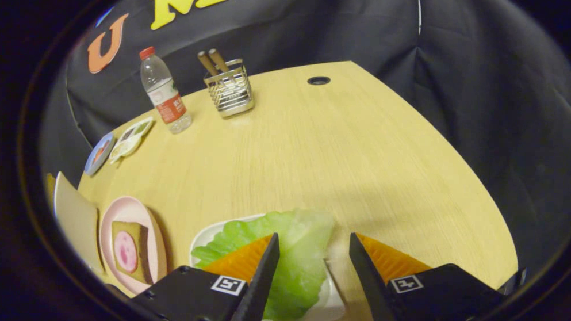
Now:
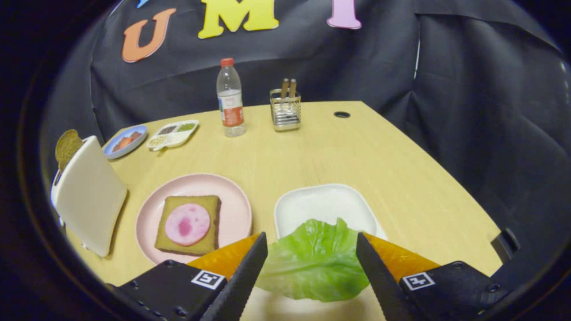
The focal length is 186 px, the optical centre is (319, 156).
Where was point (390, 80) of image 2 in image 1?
[388, 36]
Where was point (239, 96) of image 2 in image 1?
[169, 86]
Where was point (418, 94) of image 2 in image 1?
[426, 51]
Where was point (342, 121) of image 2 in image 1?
[317, 90]
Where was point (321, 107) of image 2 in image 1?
[291, 75]
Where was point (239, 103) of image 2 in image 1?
[171, 94]
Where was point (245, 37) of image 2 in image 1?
[199, 14]
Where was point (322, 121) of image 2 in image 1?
[288, 93]
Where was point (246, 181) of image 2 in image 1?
[169, 200]
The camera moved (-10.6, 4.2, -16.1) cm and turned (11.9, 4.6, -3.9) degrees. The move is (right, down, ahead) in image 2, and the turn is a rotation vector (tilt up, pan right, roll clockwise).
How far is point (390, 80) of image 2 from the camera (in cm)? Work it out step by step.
Same point in image 1: (388, 36)
Lens distortion: too large to triangulate
Depth ≈ 84.3 cm
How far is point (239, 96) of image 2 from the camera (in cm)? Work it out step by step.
Same point in image 1: (169, 86)
Lens distortion: too large to triangulate
Depth ≈ 42.0 cm
